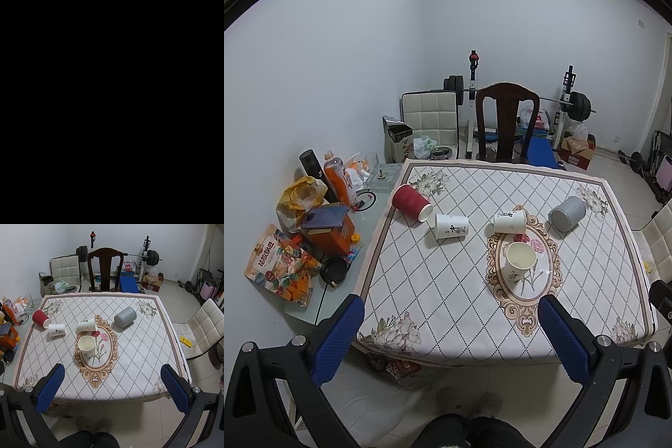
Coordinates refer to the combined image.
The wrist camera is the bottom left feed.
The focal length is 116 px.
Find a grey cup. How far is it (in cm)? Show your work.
Location: (125, 317)
Edges: (115, 325), (134, 310)
Size in the image = √((134 − 115)² + (325 − 310)²) = 24 px
Actual size ≈ 13.4 cm
Depth = focal length × actual size ÷ size in the image = 116 × 13.4 ÷ 24 = 64.8 cm
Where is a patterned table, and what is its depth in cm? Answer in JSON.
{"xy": [132, 373], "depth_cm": 49.2}
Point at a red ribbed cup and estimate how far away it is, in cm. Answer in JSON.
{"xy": [41, 318], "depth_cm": 57.2}
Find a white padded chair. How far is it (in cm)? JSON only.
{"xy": [205, 326], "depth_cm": 86.1}
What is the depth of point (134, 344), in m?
0.582
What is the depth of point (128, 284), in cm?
182.9
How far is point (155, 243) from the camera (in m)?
1.782
